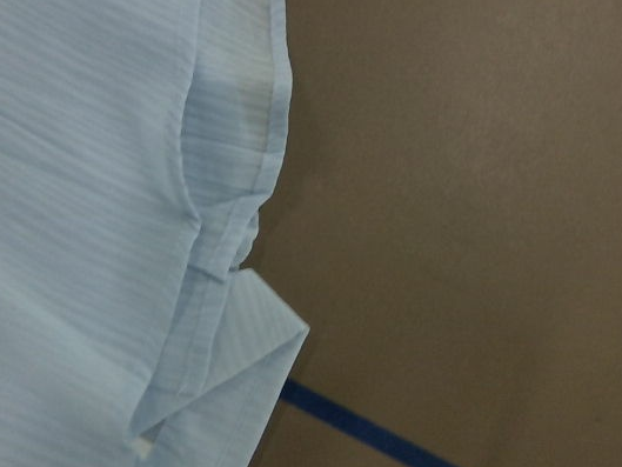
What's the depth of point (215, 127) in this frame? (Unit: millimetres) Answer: 240mm
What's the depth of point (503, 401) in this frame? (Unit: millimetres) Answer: 241mm
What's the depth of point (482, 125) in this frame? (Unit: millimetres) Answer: 249mm
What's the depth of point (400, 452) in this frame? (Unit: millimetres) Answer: 237mm
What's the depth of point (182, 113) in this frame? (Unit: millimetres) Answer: 236mm
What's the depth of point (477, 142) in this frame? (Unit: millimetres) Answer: 249mm
